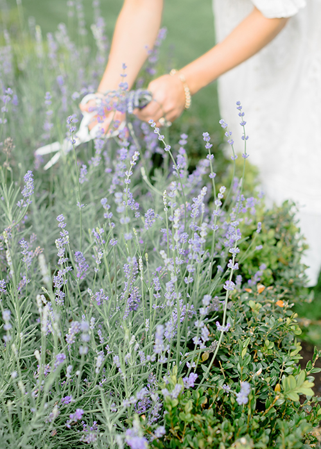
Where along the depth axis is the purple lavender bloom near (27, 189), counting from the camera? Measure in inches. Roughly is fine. 24 inches
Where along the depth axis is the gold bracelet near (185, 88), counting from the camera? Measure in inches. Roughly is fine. 31 inches
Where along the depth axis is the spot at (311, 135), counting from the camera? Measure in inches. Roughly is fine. 37 inches
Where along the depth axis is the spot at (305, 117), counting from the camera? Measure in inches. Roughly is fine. 37 inches
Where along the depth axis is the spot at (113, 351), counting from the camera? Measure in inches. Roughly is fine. 23 inches
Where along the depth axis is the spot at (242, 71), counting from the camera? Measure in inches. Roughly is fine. 40 inches
